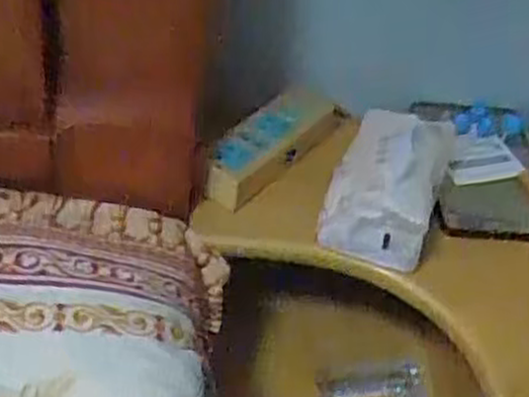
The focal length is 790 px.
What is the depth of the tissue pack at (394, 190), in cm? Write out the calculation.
Endpoints: (407, 113), (362, 261)
Actual span ≈ 13.9 cm
Span in the image = sqrt((407 - 362)^2 + (261 - 113)^2) = 155 px
Distance = focal length * actual span / span in the image = 790 * 13.9 / 155 = 70.8 cm
